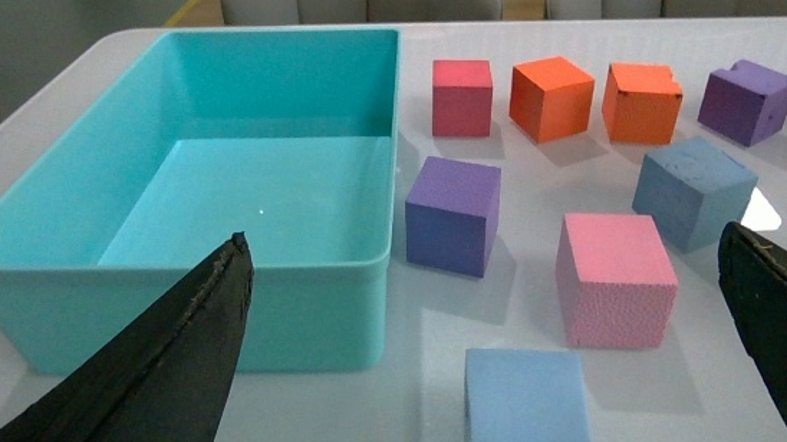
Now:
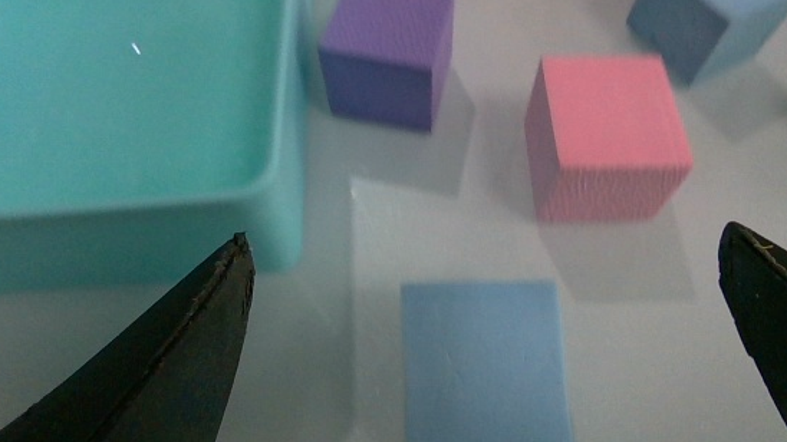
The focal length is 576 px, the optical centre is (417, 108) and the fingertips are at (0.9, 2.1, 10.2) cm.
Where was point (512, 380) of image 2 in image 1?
[548, 414]
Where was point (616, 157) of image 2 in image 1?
[621, 275]
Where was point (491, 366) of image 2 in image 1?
[533, 404]
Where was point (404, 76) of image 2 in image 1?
[466, 224]
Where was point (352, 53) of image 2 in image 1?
[429, 205]
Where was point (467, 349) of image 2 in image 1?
[515, 392]
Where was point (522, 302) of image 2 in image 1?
[555, 364]
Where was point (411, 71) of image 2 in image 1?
[472, 218]
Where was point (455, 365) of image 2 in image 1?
[507, 402]
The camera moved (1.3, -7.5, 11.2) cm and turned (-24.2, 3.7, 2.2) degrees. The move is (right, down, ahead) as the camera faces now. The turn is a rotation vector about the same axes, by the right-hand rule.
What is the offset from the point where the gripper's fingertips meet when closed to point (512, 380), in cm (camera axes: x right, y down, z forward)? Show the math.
In image 1: (548, 414)
Lens distortion: small
Corrected for the turn = (548, 414) rotated by (24.2, -3.7, -2.2) degrees = (502, 141)
Shift in y = 141 − 380 = -239 px
Pixels from centre = 141 − 108 = 33 px
Depth = (focal length × move down − pixels from centre × move ahead) ÷ shift = (576 × (-7.5) − 33 × 11.2) ÷ (-239) = (-4320 − 369.6) ÷ (-239) = -4689.6 ÷ (-239) = 19.6 cm
Right of the camera = (x − centre x) × depth ÷ focal length = (512 − 417) × 19.6 ÷ 576 = 3.2 cm
Down from the camera = (y − centre y) × depth ÷ focal length = (380 − 108) × 19.6 ÷ 576 = 9.3 cm
From the fingertips = (right, down, depth) − fingertips = (3.2, 9.3, 19.6) − (0.9, 2.1, 10.2) = (2.3, 7.2, 9.4) cm
Would the fingertips close on that exact spot? no
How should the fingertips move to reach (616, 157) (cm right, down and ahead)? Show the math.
In image 1: (621, 275)
Lens distortion: small
Corrected for the turn = (621, 275) rotated by (24.2, -3.7, -2.2) degrees = (576, 19)
Shift in y = 19 − 157 = -138 px
Pixels from centre = 19 − 108 = -89 px
Depth = (focal length × move down − pixels from centre × move ahead) ÷ shift = (576 × (-7.5) − (-89) × 11.2) ÷ (-138) = (-4320 − (-996.8)) ÷ (-138) = -3323.2 ÷ (-138) = 24.1 cm
Right of the camera = (x − centre x) × depth ÷ focal length = (616 − 417) × 24.1 ÷ 576 = 8.3 cm
Down from the camera = (y − centre y) × depth ÷ focal length = (157 − 108) × 24.1 ÷ 576 = 2.1 cm
From the fingertips = (right, down, depth) − fingertips = (8.3, 2.1, 24.1) − (0.9, 2.1, 10.2) = (7.4, 0.0, 13.9) cm
Would the fingertips close on that exact spot? no
